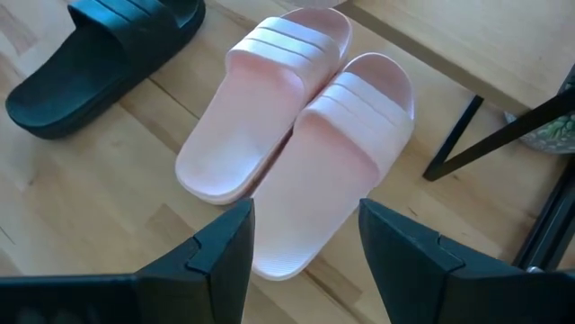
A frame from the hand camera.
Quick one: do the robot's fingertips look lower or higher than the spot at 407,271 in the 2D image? higher
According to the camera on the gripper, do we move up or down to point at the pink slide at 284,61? up
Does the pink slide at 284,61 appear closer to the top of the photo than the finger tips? yes
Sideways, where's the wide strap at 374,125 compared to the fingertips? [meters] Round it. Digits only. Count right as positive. +0.07
